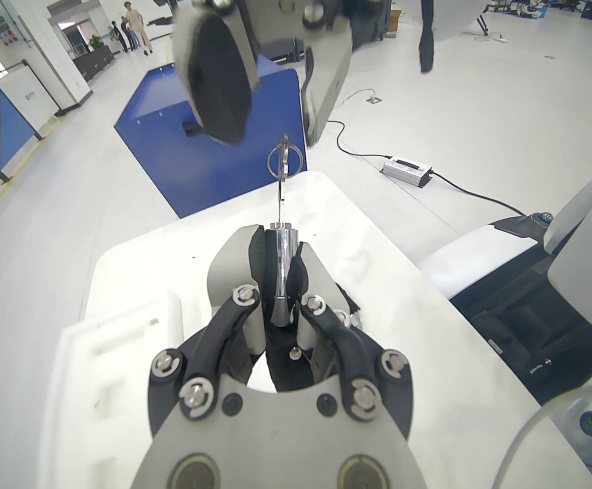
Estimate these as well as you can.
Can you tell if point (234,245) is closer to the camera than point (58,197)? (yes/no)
yes
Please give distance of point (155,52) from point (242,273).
approx. 284.2 inches
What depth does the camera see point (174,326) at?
approx. 13.8 inches
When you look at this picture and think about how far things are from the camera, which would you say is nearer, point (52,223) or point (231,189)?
point (231,189)
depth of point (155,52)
approx. 189.5 inches
